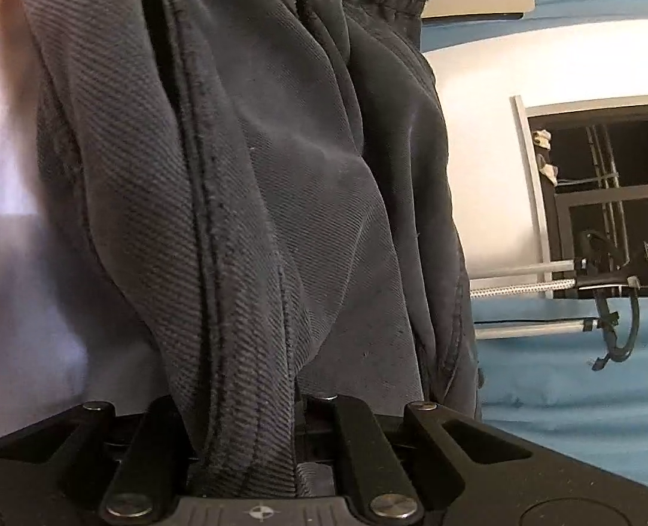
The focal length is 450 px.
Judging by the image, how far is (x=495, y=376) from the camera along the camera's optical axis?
1390 millimetres

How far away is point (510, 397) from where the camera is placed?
53.92 inches

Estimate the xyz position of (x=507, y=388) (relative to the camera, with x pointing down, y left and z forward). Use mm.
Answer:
(410, -626, 1375)

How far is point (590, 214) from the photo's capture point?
4.655 ft

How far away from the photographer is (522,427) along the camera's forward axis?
4.378 feet

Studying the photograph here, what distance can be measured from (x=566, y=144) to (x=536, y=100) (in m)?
0.214

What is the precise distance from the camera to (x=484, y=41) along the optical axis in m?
1.491

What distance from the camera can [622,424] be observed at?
46.41 inches

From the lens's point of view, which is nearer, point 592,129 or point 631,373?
point 631,373

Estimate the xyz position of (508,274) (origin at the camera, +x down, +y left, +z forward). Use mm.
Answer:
(32, -528, 1205)

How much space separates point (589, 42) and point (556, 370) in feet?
3.881

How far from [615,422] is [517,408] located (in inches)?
14.60

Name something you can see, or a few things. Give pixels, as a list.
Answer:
- dark grey woven-fabric shorts [267, 156]

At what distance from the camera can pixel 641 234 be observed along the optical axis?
133.1 cm

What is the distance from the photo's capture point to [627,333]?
3.220 feet

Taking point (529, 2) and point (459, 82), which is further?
point (459, 82)

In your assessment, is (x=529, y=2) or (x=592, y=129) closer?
(x=529, y=2)

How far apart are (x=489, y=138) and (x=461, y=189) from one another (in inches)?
8.45
